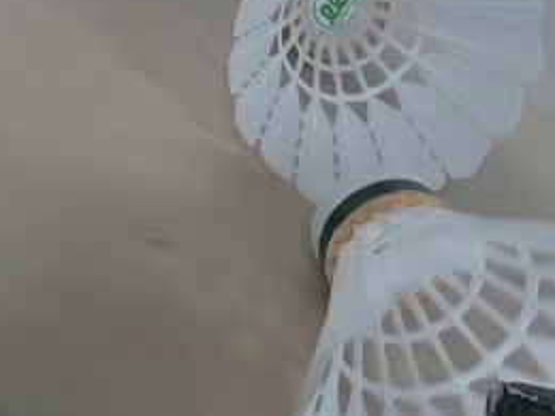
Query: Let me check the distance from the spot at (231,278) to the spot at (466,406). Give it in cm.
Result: 4.7cm
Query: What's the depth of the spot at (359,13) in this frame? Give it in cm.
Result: 18.8cm
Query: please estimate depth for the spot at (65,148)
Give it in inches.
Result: 5.8in
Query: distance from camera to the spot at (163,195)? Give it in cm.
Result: 15.7cm
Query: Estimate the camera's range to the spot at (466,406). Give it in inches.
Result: 5.1in
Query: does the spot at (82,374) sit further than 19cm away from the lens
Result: no
